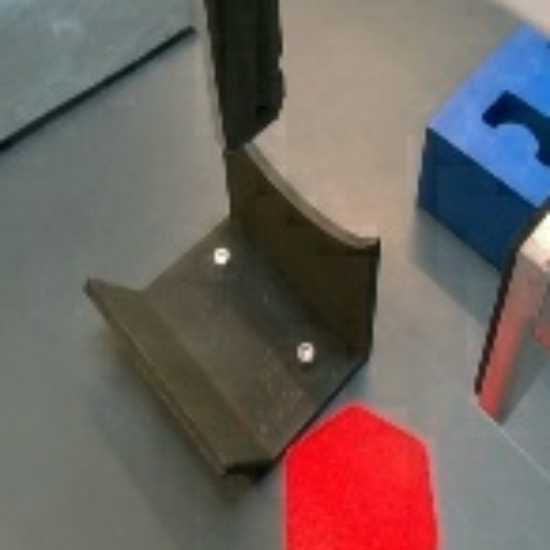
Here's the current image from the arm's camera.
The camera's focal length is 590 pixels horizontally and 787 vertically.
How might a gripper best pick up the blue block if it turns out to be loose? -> Grip it squarely on two opposite side faces and lift it straight up.
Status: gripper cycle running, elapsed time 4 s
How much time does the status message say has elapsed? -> The status message says 4 s have elapsed.
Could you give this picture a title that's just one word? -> Workbench
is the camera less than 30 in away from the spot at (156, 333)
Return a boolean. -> True
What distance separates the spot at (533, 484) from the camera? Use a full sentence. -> The estimated depth of the spot at (533, 484) from the camera is 11.4 in.
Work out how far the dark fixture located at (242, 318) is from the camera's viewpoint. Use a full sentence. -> Measured from the camera, the dark fixture located at (242, 318) is 13.7 in away.
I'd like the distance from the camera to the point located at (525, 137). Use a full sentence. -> From the viewpoint of this photo, the point located at (525, 137) is 13.7 in away.
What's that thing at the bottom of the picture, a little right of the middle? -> A flat red shape with angled corners
